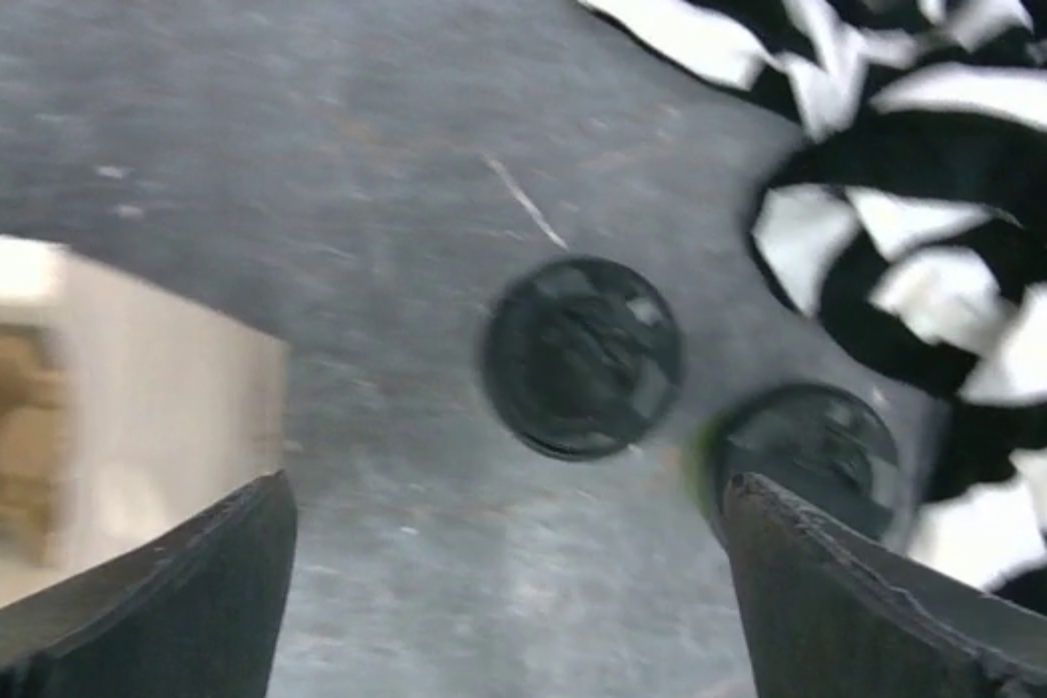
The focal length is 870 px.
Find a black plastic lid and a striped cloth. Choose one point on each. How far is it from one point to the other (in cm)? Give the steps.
Black plastic lid: at (582, 333), depth: about 37.0 cm
Striped cloth: at (978, 211), depth: about 43.1 cm
Offset in the image plane: about 21.4 cm
Depth offset = 43.1 - 37.0 = 6.1 cm
Distance = sqrt(offset in the image plane^2 + depth offset^2) = sqrt(21.4^2 + 6.1^2) = 22.3 cm
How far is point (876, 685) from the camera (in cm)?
8.6
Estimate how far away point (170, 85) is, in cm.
48.2
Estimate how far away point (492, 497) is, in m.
0.48
